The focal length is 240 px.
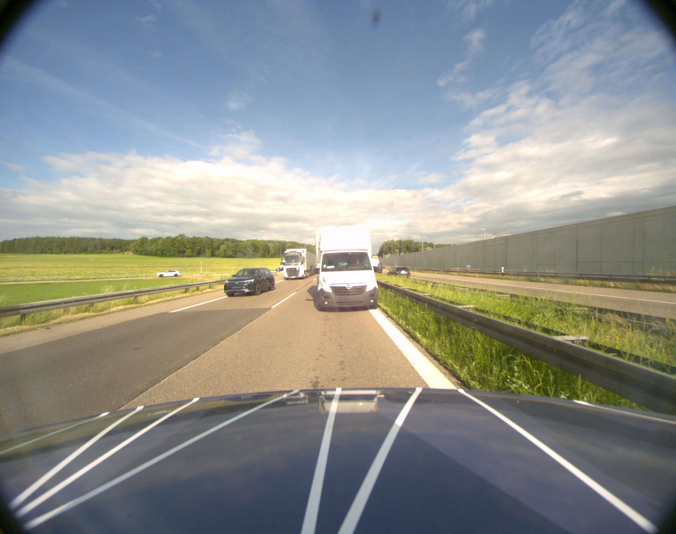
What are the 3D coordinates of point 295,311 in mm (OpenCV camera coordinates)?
(-1651, 1572, 8872)

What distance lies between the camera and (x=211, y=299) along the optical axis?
1360 cm

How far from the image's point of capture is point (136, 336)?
6.27 metres

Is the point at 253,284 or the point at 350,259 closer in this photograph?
the point at 350,259

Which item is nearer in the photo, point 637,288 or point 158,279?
point 637,288

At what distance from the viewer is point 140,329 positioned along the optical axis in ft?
23.4

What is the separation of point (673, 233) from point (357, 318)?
86.6ft

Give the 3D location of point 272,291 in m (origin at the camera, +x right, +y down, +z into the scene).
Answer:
(-4.59, 1.46, 16.27)

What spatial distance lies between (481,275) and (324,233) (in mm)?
28817

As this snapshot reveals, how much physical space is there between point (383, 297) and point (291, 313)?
3.60 metres

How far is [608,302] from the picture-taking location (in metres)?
10.2

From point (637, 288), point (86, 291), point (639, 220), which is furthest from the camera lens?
point (86, 291)

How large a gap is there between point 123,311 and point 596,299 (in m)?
21.2

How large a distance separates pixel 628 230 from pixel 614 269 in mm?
3507

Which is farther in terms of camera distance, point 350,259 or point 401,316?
point 350,259

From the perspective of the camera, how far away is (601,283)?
55.1 feet

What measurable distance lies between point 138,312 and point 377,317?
10.1 m

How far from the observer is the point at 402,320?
614cm

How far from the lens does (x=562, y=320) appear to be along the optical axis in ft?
14.1

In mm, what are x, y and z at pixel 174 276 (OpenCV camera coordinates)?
(-38128, 1617, 54762)

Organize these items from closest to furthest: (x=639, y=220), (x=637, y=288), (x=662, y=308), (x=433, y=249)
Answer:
(x=662, y=308), (x=637, y=288), (x=639, y=220), (x=433, y=249)

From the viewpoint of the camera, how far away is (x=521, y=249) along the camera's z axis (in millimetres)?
31859

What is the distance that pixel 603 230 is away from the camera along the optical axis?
72.3 feet
